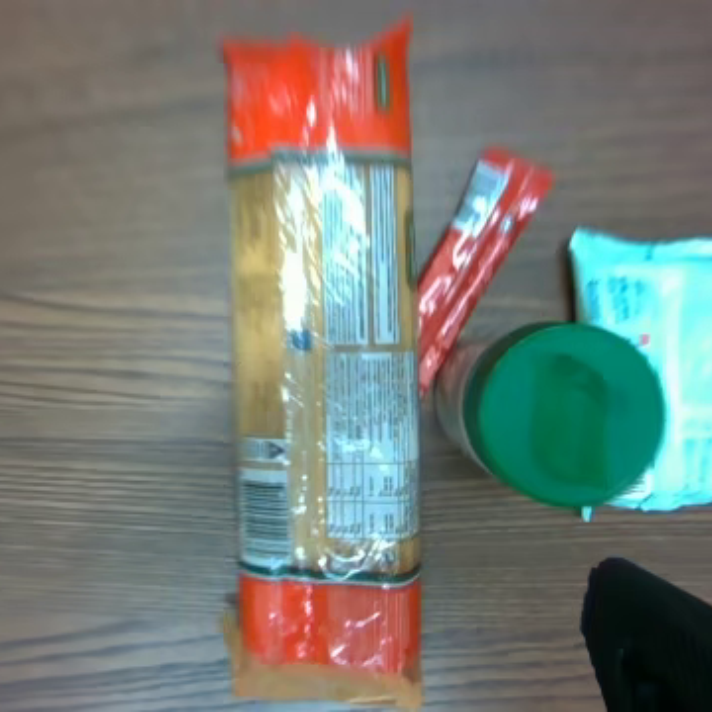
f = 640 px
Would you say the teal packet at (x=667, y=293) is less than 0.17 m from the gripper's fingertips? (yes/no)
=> no
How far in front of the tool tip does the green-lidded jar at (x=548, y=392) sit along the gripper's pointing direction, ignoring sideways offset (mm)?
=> 127 mm
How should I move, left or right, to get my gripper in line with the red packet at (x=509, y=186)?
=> right
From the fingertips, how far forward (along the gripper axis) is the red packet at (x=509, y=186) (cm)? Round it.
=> 23 cm
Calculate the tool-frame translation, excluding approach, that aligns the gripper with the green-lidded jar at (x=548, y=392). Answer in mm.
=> right 93 mm / down 35 mm
